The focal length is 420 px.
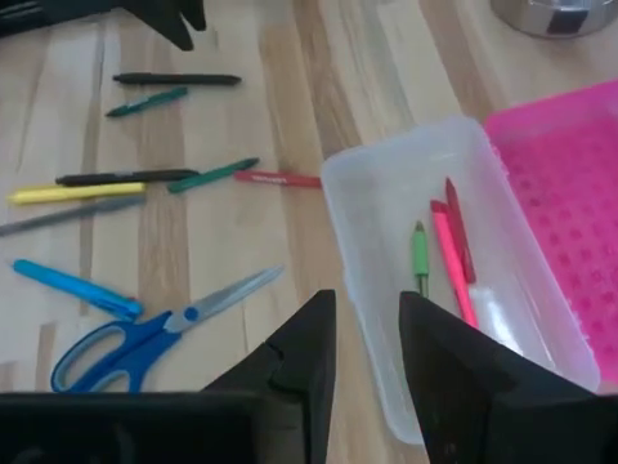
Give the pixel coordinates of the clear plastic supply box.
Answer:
[404,219]

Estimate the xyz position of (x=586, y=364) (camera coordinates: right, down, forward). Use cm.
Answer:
(17.1, 8.1, 24.6)

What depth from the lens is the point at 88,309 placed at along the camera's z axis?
0.359 m

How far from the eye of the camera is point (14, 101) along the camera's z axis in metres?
0.480

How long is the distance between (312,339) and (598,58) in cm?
43.7

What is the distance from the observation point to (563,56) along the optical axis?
0.380 metres

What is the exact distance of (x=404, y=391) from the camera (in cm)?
28.7

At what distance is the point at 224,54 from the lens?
454mm

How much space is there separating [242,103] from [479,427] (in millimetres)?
404

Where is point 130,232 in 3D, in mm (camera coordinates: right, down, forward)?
(-160, 1, 383)

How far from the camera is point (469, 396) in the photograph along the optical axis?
6.4cm

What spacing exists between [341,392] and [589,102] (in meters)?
0.307

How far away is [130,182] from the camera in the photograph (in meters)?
0.399

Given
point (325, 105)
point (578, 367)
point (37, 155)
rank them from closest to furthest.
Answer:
point (578, 367), point (325, 105), point (37, 155)

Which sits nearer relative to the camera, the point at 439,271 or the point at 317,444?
the point at 317,444

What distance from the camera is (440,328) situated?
0.266 feet

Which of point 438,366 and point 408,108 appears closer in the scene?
point 438,366

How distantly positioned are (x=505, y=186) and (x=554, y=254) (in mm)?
67
